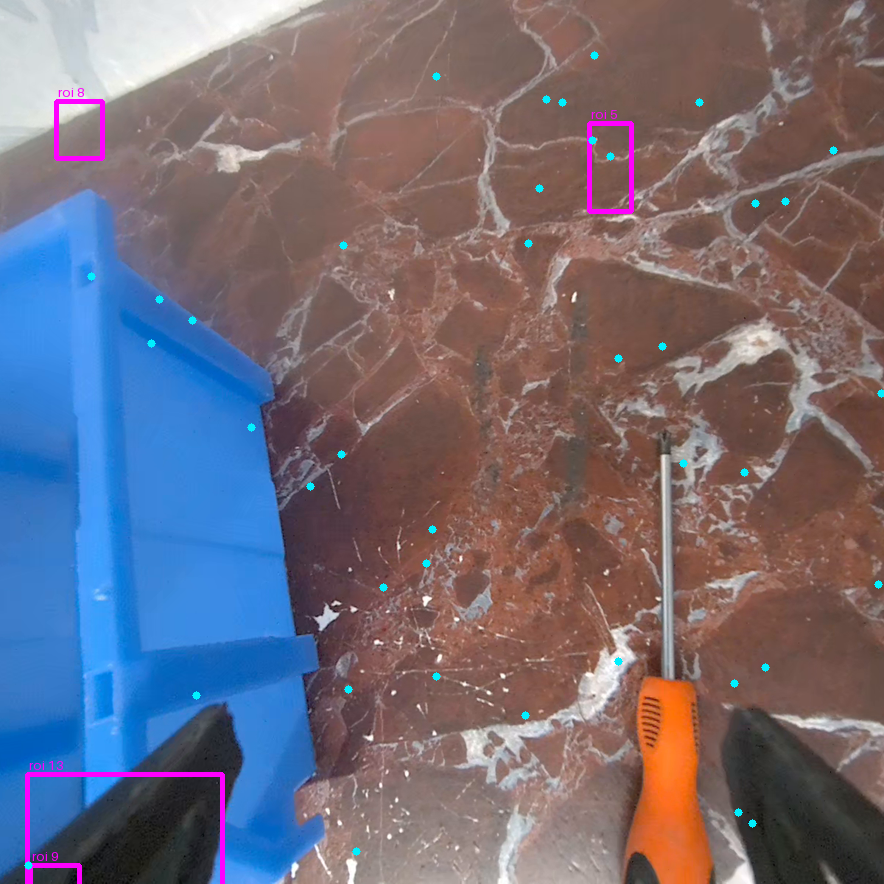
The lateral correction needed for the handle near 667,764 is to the right.
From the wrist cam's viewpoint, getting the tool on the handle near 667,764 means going down.
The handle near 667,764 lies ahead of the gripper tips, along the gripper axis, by 5.0 cm.
